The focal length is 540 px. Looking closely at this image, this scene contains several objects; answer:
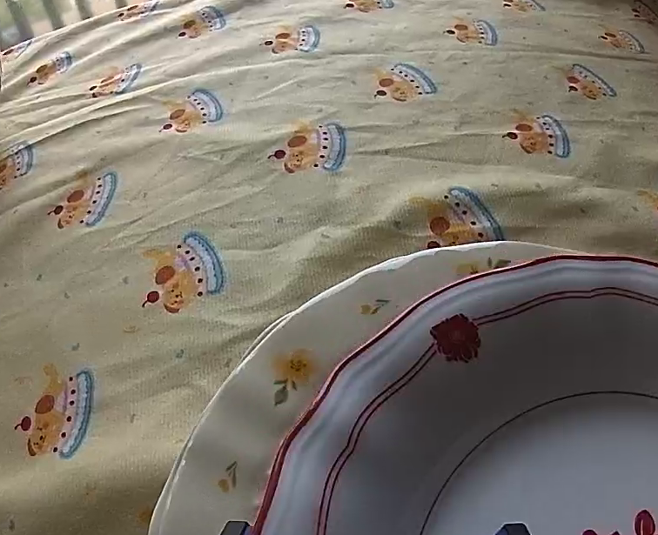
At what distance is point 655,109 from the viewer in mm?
284

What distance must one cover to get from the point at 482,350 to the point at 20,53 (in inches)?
17.57

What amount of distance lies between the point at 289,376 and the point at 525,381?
0.063m

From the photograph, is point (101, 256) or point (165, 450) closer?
point (165, 450)

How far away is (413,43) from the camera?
1.056 ft

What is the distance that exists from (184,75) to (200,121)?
55 millimetres

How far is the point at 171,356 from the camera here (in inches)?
7.73

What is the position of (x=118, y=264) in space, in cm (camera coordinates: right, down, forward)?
(-9.3, -0.5, 22.7)

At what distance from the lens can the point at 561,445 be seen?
12.2 cm

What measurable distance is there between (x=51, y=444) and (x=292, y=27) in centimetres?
28.7

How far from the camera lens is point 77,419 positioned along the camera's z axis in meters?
0.183

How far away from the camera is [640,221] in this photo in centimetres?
22.2

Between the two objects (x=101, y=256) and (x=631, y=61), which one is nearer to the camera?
(x=101, y=256)

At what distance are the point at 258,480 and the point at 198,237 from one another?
131 mm

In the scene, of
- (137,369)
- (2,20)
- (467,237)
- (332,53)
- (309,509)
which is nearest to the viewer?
(309,509)

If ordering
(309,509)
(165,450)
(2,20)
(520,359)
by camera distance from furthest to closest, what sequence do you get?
(2,20)
(165,450)
(520,359)
(309,509)

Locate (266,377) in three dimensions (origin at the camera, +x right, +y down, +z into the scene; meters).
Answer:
(-0.017, 0.029, 0.143)

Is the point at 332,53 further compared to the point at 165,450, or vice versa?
the point at 332,53

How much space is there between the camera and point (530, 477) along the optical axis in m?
0.119

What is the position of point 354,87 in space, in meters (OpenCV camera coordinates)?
(0.013, -0.103, 0.291)

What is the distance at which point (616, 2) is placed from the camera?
1.224 feet

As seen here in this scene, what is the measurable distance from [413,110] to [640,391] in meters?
0.194

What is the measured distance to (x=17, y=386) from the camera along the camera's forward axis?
195 millimetres
